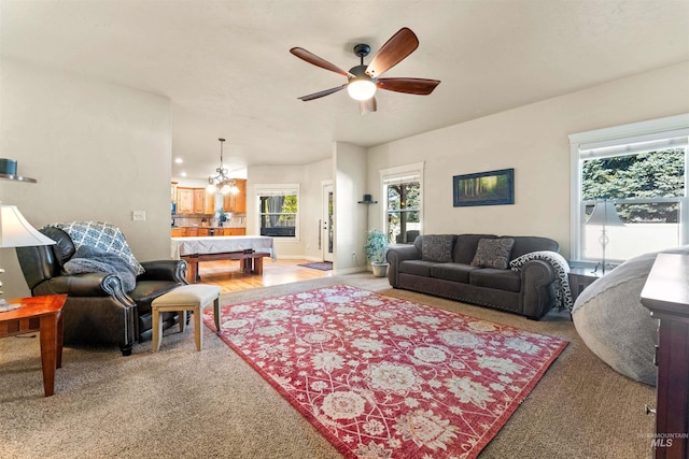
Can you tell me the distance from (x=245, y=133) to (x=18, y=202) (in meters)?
3.25

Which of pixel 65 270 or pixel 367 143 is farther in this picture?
pixel 367 143

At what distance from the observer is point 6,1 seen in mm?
2162

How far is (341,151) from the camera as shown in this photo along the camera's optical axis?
6.05 meters

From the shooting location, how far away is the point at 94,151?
3.32m

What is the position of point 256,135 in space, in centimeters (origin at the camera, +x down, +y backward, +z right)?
(-178, -558, -167)

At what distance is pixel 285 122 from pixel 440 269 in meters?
3.33

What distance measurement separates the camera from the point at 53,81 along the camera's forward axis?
3.10 metres

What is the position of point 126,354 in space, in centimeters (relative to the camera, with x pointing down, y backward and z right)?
(98, -231, -171)

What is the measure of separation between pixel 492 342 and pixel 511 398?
88 centimetres

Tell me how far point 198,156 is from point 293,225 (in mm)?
3017

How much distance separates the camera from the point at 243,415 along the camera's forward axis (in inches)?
63.7

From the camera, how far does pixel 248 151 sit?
677cm

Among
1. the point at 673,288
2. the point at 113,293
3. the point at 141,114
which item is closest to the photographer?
the point at 673,288

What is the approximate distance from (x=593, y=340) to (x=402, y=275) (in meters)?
2.64

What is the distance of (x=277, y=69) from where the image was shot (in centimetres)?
309

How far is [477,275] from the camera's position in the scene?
12.0 ft

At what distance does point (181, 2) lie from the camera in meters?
2.15

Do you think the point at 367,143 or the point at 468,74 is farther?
the point at 367,143

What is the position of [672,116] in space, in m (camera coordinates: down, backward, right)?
(-1.16, -3.01, 3.36)

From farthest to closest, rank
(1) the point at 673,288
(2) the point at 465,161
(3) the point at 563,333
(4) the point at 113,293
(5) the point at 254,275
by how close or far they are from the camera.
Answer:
(5) the point at 254,275
(2) the point at 465,161
(3) the point at 563,333
(4) the point at 113,293
(1) the point at 673,288

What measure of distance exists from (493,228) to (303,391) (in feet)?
12.5

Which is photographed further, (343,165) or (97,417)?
(343,165)
